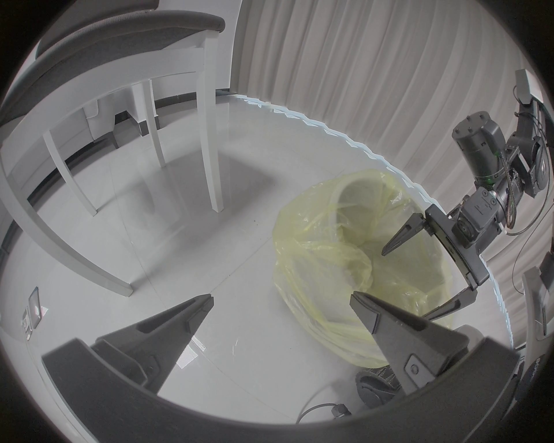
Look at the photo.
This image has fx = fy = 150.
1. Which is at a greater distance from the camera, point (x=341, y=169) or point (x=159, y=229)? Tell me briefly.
Point (x=341, y=169) is the farther one.
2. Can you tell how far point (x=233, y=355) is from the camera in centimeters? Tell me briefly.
Estimated at 23.0 centimeters.
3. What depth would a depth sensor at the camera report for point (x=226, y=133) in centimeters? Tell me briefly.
I'd estimate 76.8 centimeters.
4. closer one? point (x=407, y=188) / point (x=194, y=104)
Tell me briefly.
Point (x=407, y=188) is the nearer one.
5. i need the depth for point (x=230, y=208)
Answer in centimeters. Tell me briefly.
44.7 centimeters, roughly.
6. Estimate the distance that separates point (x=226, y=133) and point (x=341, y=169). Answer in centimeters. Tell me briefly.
Roughly 68.8 centimeters in a straight line.
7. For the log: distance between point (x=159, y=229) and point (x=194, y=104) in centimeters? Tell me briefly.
Approximately 153.0 centimeters.
